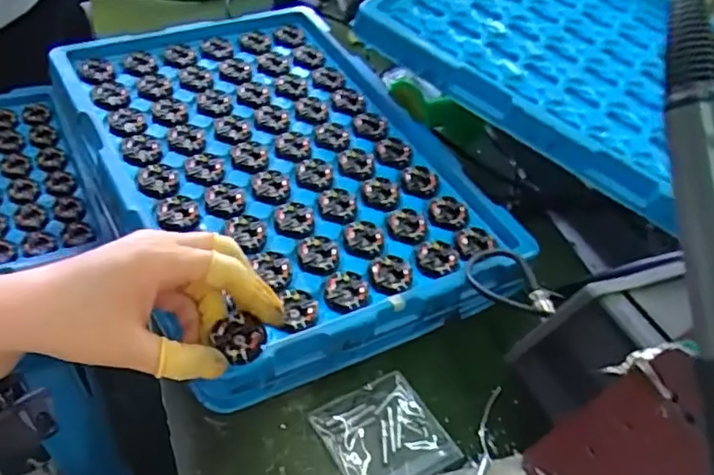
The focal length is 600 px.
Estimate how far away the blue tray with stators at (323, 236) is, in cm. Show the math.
Opposite edges: (224, 19), (366, 360)
True span: about 31.4 cm
Span in the image = sqrt((366 - 224)^2 + (360 - 19)^2) = 369 px
Distance from the camera = focal length * true span / span in the image = 600 * 31.4 / 369 = 51.1 cm
